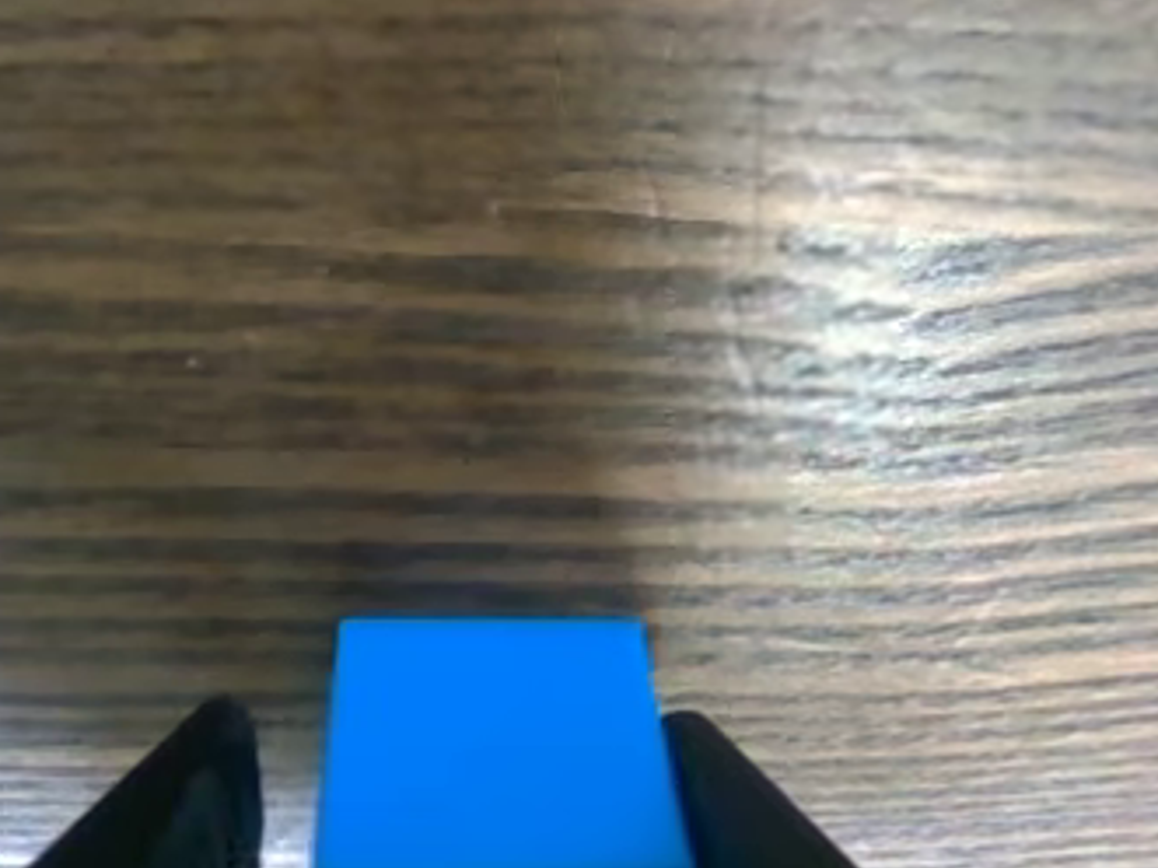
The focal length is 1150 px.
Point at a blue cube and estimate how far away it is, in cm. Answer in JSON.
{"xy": [502, 866], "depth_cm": 7.4}
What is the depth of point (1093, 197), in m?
0.082
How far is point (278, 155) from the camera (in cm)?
7.9
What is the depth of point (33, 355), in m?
0.086
